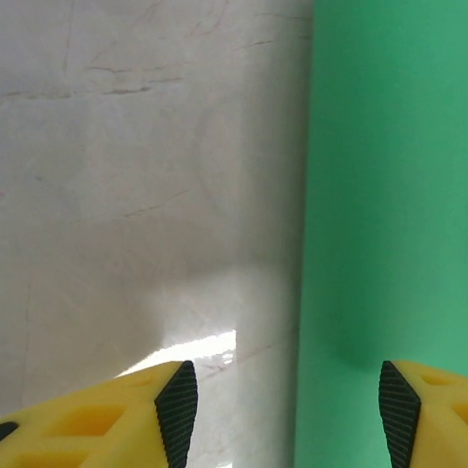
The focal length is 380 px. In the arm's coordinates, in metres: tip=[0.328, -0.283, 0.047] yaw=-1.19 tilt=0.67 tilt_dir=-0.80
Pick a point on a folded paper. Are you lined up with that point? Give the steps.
Folded paper: pixel (426, 195)
Spot straight below the gripper: (232, 337)
Gap right in the picture ≈ 0.046 m
Gap up in the picture ≈ 0.043 m
Picture right, in the arm's axes = (cos(yaw), sin(yaw)) = (cos(-1.19), sin(-1.19)) = (0.372, -0.928)
Picture up, in the arm's axes = (-sin(yaw), cos(yaw)) = (0.928, 0.372)
Move = gap right × picture right + gap up × picture up = 0.046 × (0.372, -0.928) + 0.043 × (0.928, 0.372) = (0.057, -0.027) m
New position = tip + move = (0.328, -0.283) + (0.057, -0.027) = (0.385, -0.310) m
Distance to move = √(0.057² + (-0.027)²) = 0.063 m
Lined up (within 0.02 m)? 0.063 ≥ 0.02, so no
